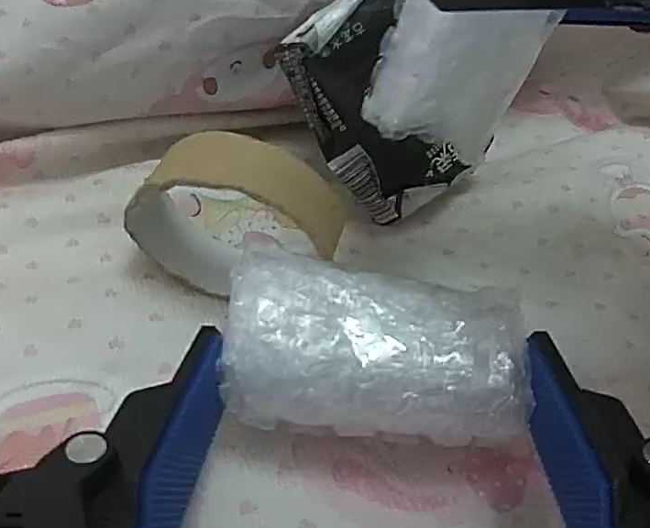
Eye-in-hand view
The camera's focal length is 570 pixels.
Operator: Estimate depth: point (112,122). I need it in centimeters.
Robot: 17.7 centimeters.
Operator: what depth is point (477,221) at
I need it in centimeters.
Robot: 18.9 centimeters.
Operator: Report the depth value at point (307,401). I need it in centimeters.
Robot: 10.5 centimeters.
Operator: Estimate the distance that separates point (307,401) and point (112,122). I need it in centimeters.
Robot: 12.3 centimeters.
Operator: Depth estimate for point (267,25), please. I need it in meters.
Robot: 0.173 meters.
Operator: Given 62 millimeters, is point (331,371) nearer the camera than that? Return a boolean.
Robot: False
